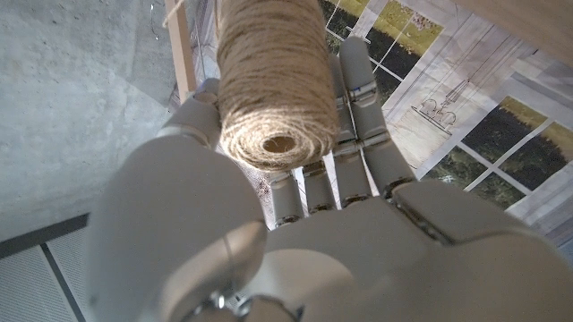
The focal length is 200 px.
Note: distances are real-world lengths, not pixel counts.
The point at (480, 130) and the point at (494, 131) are 2.5 cm apart.
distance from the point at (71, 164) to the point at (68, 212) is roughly 33.4 cm
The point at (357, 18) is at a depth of 54.8 cm.
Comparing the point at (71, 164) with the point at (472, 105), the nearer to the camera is the point at (472, 105).
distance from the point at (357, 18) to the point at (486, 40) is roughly 29.1 cm
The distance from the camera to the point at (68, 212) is 107.6 cm.
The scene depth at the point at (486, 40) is 43.8 cm.
